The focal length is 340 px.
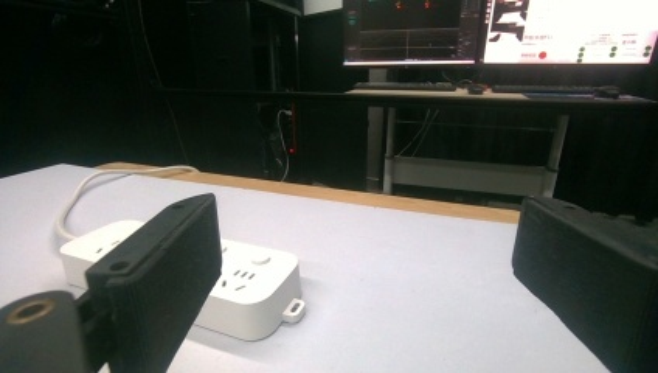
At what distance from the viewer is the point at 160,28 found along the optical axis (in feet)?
4.77

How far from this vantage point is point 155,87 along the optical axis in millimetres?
1488

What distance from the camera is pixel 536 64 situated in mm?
1443

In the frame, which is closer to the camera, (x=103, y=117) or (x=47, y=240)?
(x=47, y=240)

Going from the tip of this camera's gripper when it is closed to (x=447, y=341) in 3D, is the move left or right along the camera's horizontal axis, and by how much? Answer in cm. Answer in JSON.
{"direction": "right", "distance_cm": 7.2}

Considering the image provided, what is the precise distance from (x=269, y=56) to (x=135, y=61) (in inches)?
29.92

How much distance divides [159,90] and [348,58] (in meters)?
0.90

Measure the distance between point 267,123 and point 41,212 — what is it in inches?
65.76

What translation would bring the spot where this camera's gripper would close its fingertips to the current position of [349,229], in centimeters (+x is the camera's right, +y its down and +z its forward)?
(1.6, 3.9, 27.2)

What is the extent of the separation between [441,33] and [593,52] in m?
0.60

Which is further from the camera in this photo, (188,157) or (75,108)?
(188,157)

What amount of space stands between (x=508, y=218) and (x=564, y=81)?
4.693 ft

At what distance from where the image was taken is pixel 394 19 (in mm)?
1580

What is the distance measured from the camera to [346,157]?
2.13 meters

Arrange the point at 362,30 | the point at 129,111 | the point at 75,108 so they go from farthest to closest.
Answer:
1. the point at 362,30
2. the point at 129,111
3. the point at 75,108

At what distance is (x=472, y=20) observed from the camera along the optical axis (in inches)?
58.89

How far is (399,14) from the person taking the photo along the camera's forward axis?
61.74 inches

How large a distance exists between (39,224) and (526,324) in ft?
1.66

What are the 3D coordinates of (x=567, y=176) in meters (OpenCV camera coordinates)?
(1.314, -0.061, 1.835)

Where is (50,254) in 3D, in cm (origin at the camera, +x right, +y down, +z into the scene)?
(-27.4, 6.6, 33.0)

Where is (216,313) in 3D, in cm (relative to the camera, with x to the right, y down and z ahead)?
(-7.5, 8.4, 22.5)

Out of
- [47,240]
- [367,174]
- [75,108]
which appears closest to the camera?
[47,240]

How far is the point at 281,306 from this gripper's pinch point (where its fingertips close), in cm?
15.1

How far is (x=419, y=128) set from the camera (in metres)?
2.02

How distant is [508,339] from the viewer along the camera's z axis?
0.23 m

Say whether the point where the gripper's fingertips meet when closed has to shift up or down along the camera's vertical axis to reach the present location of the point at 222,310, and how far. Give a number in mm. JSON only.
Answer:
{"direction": "down", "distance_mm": 73}

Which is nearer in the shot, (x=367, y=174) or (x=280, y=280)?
(x=280, y=280)
